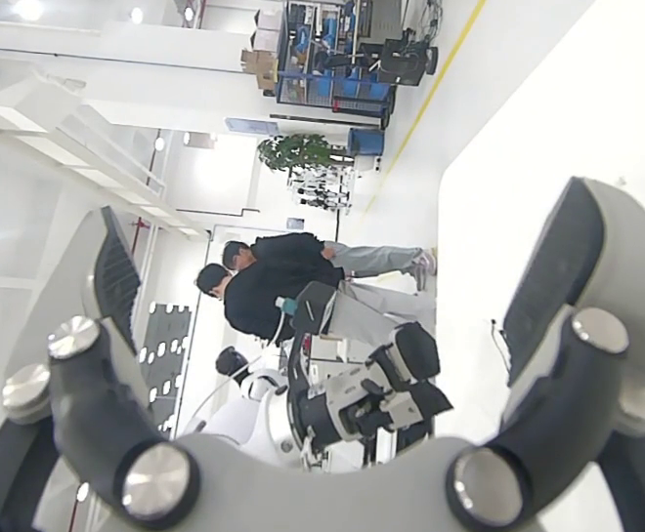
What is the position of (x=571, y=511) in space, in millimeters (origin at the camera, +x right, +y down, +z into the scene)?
(203, 192, 403)

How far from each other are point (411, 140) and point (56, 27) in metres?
4.281

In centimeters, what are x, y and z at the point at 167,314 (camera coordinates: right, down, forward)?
(-247.4, 68.0, 728.5)

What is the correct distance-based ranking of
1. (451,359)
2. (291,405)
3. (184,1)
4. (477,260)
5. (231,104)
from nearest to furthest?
(291,405) → (477,260) → (451,359) → (231,104) → (184,1)

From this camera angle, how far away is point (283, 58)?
453.1cm

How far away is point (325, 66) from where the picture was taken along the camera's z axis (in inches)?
179.95

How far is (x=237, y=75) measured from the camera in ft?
15.507

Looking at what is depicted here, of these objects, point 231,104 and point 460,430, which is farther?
point 231,104

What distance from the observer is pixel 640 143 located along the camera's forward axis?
30.6cm

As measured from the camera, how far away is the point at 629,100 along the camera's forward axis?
0.315m

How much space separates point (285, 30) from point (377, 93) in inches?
51.45

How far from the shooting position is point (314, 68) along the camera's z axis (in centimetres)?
462.7

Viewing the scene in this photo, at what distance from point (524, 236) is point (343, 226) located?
6319 mm

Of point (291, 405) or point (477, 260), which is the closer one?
point (291, 405)

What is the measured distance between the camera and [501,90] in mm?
2180

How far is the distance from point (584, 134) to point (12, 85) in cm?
580.1

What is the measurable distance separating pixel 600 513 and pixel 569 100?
1.129 ft

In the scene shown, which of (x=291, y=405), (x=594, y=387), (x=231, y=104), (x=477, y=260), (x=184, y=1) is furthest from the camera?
(x=184, y=1)

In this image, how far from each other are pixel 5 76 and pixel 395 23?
428.0 cm

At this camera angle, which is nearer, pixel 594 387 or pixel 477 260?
pixel 594 387

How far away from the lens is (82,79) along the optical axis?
485.5 cm

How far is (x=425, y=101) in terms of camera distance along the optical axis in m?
3.853

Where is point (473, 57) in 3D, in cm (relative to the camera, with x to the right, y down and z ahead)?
(100.1, -138.6, 262.7)
